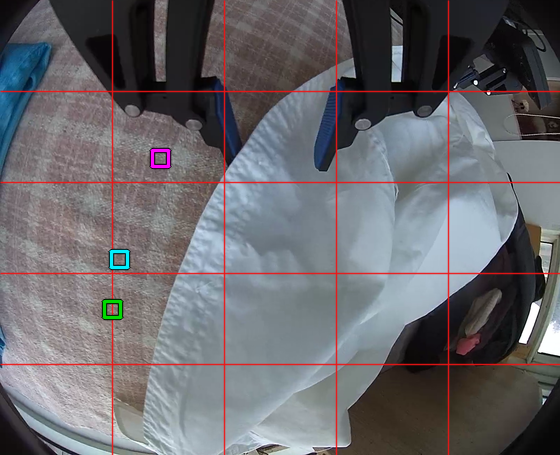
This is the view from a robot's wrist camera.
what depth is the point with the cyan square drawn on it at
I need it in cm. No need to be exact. 13
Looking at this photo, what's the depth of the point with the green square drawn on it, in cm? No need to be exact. 12
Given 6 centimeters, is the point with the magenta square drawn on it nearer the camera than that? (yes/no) no
